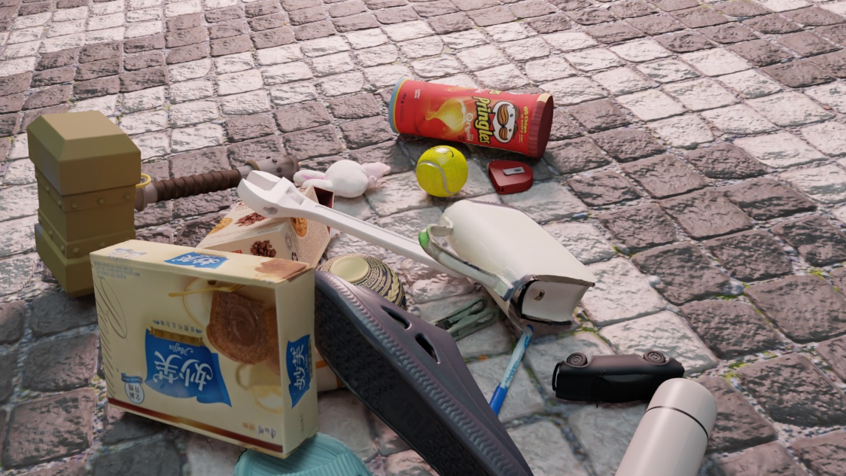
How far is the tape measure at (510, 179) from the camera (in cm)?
90.2
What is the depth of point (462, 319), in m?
0.695
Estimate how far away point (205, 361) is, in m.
0.576
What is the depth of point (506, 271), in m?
0.665
